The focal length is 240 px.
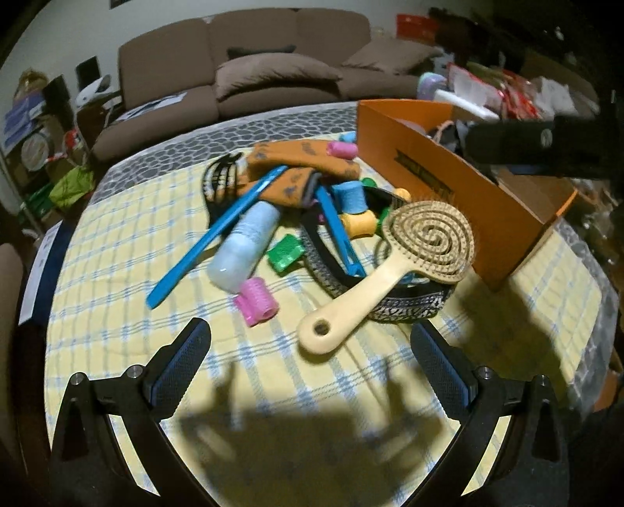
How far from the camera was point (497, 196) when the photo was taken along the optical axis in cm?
15.5

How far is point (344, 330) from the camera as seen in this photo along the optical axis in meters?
0.141

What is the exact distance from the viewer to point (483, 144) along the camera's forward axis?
0.072 meters

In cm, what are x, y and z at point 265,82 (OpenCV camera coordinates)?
(-18.0, -67.8, 77.8)

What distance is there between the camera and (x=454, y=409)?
60 mm

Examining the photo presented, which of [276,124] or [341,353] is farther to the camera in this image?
[276,124]

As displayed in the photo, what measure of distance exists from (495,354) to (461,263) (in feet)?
0.293

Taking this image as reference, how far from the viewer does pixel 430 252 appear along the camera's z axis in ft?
0.563

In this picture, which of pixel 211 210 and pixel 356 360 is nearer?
pixel 356 360

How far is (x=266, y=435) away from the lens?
12.3cm

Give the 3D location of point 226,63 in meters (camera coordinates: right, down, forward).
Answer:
(-0.382, -0.856, 0.797)

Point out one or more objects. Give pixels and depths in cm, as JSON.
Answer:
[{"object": "yellow checked tablecloth", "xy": [129, 273], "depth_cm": 20.8}, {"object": "blue comb", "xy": [216, 230], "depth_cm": 20.8}, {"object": "wooden spiral hairbrush", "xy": [394, 257], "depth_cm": 16.5}, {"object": "green roller", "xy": [285, 254], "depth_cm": 20.0}, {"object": "brown sofa", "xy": [254, 78], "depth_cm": 74.8}, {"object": "orange box", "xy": [440, 183], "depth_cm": 21.7}]

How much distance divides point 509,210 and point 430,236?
3.05 inches

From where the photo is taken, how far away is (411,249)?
17.2 centimetres

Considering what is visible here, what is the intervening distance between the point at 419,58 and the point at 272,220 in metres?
1.541

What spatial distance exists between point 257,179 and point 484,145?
214 millimetres

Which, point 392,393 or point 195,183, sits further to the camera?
point 195,183

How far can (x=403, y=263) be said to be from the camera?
162 millimetres
